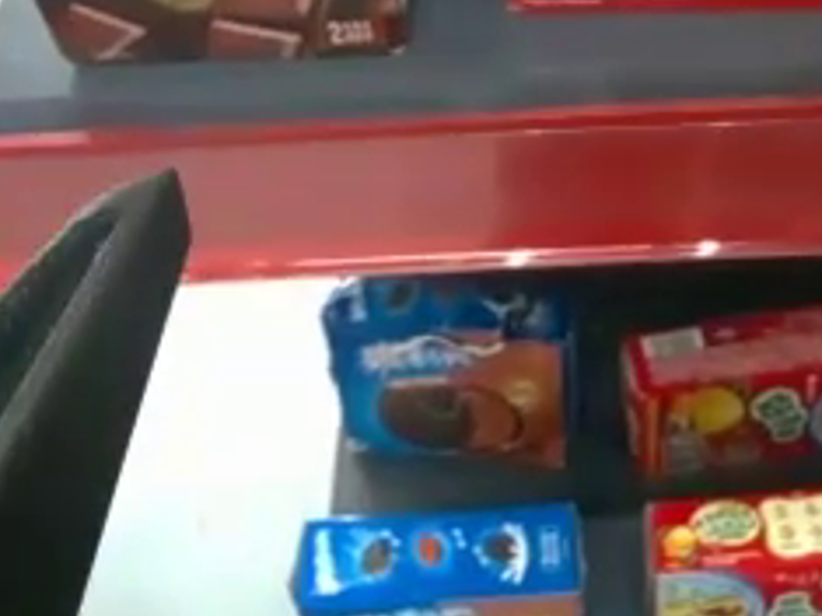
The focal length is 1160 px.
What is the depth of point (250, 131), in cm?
25.5
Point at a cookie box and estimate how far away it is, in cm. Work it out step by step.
Position in the image: (442, 593)
Edge pixels: (295, 604), (581, 586)
Span in the image = sqrt((581 - 295)**2 + (604 - 586)**2) = 287 px
Actual span ~ 12.7 cm
Depth = focal length * actual span / span in the image = 1160 * 12.7 / 287 = 51.3 cm
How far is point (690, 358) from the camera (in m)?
0.556
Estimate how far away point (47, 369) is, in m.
0.094
